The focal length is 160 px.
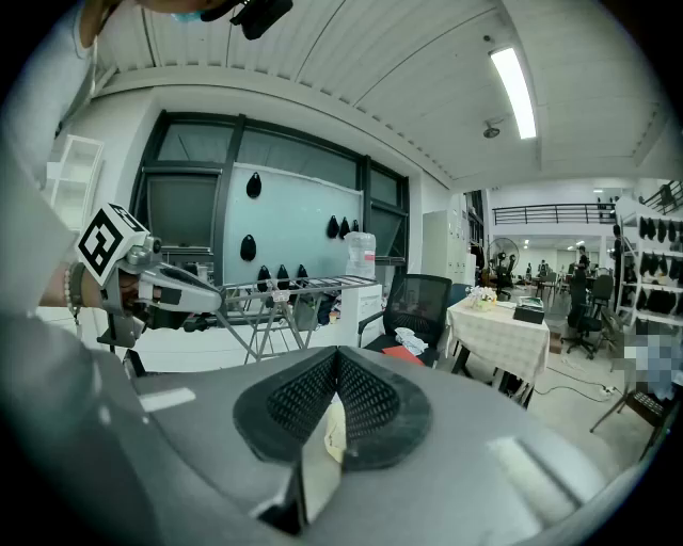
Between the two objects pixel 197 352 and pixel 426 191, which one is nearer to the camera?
pixel 197 352

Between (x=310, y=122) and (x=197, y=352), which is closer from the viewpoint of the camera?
(x=197, y=352)

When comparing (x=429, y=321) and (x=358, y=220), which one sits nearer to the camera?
(x=429, y=321)

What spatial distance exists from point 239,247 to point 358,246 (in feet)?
3.686

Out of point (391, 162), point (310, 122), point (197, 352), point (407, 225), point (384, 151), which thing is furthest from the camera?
point (407, 225)

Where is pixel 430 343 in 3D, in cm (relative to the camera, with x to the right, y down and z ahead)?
(65.7, 55.5, 100.3)

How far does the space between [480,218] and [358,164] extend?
5.786 metres

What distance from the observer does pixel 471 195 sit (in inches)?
166.09

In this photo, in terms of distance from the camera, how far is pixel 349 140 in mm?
1691

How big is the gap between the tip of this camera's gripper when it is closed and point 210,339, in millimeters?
1576

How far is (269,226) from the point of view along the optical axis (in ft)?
5.002

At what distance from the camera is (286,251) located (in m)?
1.633

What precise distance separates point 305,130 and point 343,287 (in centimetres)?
184.9

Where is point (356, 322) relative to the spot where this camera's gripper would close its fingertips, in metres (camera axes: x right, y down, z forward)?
(0.164, 0.440, 1.268)

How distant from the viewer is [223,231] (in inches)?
48.42

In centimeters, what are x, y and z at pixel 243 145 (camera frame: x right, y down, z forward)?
(-103.2, -131.7, 134.5)

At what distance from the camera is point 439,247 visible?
6.608 ft

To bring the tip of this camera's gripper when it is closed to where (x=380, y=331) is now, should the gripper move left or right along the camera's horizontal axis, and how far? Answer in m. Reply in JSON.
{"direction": "right", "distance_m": 0.430}

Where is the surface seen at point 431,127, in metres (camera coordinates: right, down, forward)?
(1.196, -1.808, 1.517)

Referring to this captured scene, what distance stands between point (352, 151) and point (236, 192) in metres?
1.564

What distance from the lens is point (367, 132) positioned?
161.9 centimetres

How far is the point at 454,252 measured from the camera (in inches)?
79.26

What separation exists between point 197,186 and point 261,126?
36.86 inches

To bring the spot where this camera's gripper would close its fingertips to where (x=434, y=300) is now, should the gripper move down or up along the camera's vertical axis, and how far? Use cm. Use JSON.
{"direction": "down", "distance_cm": 18.9}

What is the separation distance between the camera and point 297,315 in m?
1.435

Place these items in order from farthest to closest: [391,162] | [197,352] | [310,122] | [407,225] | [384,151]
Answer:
[407,225] > [391,162] > [384,151] > [310,122] > [197,352]

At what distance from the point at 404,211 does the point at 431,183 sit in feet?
2.602
